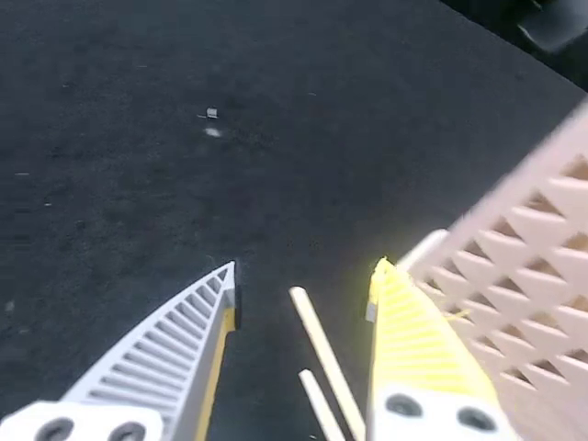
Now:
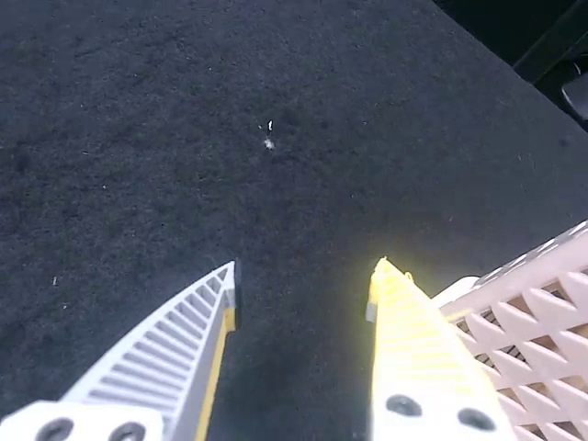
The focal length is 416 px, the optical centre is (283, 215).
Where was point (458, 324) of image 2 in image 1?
[424, 281]
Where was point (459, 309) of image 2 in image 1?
[422, 266]
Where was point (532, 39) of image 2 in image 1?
out of view
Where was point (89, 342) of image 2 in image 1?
[57, 362]
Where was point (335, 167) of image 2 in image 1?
[288, 144]
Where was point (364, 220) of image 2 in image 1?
[323, 193]
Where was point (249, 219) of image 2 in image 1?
[205, 212]
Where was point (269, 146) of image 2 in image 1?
[215, 134]
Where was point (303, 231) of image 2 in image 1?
[263, 215]
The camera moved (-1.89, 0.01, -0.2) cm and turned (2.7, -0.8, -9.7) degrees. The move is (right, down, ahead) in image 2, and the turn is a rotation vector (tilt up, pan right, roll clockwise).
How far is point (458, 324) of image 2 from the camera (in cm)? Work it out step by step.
In image 1: (424, 281)
Lens distortion: small
Corrected for the turn = (424, 281) rotated by (-2.7, 0.8, 9.7) degrees = (417, 325)
Disparity in x = 417 - 458 = -41 px
Pixels from centre = 417 - 283 = 134 px
Depth = (focal length * move right - pixels from centre * move ahead) / disparity = (416 * (-1.89) - 134 * (-0.2)) / (-41) = (-786.24 - (-26.8)) / (-41) = -759.44 / (-41) = 18.5 cm
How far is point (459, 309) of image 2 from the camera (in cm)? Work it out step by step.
In image 1: (422, 266)
Lens distortion: small
Corrected for the turn = (422, 266) rotated by (-2.7, 0.8, 9.7) degrees = (417, 310)
Disparity in x = 417 - 459 = -42 px
Pixels from centre = 417 - 283 = 134 px
Depth = (focal length * move right - pixels from centre * move ahead) / disparity = (416 * (-1.89) - 134 * (-0.2)) / (-42) = (-786.24 - (-26.8)) / (-42) = -759.44 / (-42) = 18.1 cm
